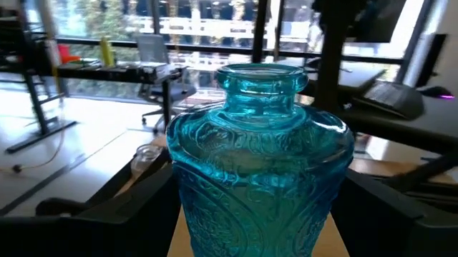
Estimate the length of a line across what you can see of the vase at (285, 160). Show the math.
Real span ≈ 6.1 cm
Opposite edges: (173, 160), (351, 160)
Apparent span = 351 - 173 = 178 px
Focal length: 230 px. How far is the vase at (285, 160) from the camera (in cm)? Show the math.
Distance from the camera = focal length * real span / apparent span = 230 * 6.1 / 178 = 7.9 cm
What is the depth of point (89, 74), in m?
1.611
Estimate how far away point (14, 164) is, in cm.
181.0
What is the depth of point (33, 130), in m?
2.276
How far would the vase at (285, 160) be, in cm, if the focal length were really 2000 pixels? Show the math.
Distance from the camera = focal length * real span / apparent span = 2000 * 6.1 / 178 = 68.5 cm
